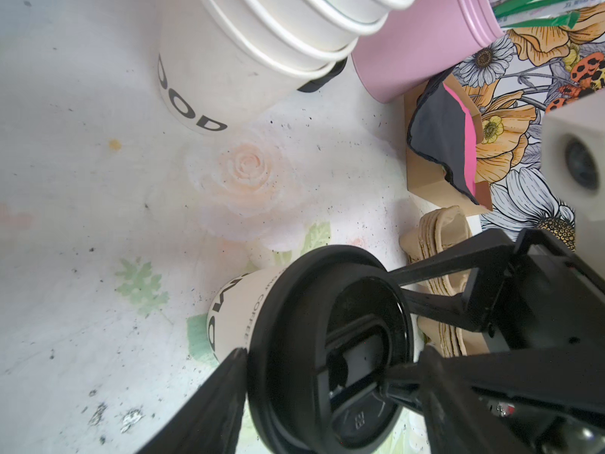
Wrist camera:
Horizontally, the white paper cup at (x=222, y=80) is offset from the gripper to the left.
Right now, the black lid at (x=320, y=334) is 1.3cm from the gripper tips.
The remaining forward travel before the fingers are even with the white paper cup at (x=222, y=80) is 9.5cm.
In the gripper's frame, the white paper cup at (x=222, y=80) sits relative to its pointing line, up or down, at 8.8cm up.
